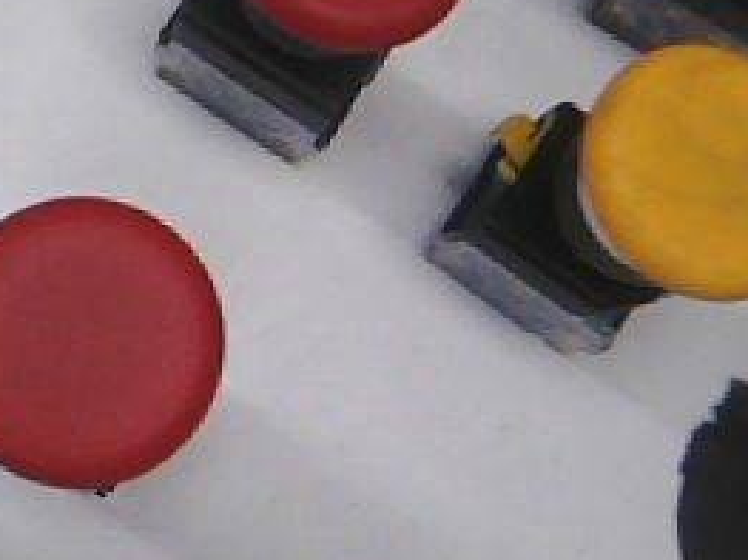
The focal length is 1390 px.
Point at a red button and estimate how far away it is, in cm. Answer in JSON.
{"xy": [78, 322], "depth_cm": 18.3}
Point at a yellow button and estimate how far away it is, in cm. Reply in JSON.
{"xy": [703, 146], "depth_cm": 20.3}
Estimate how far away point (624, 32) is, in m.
0.284
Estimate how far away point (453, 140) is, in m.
0.277
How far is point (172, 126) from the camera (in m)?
0.268
